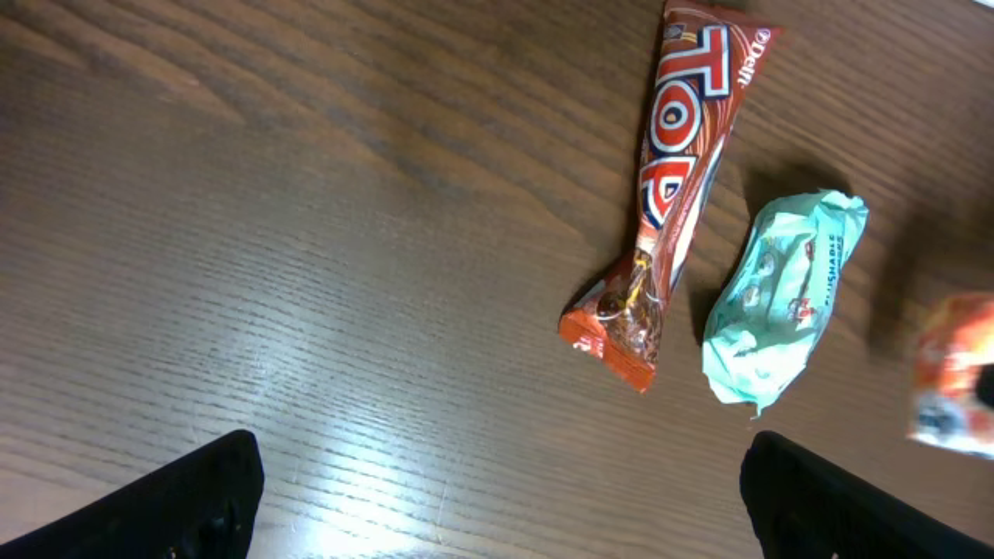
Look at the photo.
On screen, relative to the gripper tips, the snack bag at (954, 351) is higher.
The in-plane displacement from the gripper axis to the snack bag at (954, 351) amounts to 21.3 cm right and 6.1 cm down.
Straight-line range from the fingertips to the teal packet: 19.9 cm.
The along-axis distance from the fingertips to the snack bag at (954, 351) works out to 12.6 cm.
